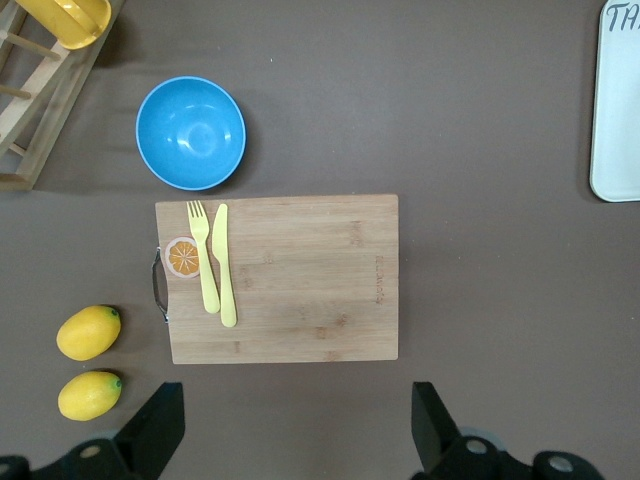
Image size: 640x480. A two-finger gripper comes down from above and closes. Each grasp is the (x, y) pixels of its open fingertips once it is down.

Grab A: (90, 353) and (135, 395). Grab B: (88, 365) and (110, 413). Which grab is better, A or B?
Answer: B

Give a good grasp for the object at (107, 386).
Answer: [[71, 370], [116, 412]]

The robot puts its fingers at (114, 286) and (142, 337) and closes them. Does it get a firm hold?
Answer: No

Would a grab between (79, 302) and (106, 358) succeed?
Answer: Yes

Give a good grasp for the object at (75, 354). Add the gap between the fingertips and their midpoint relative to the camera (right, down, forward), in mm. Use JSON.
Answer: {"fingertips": [[74, 306], [111, 354]], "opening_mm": 85, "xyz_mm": [-324, 122, 542]}

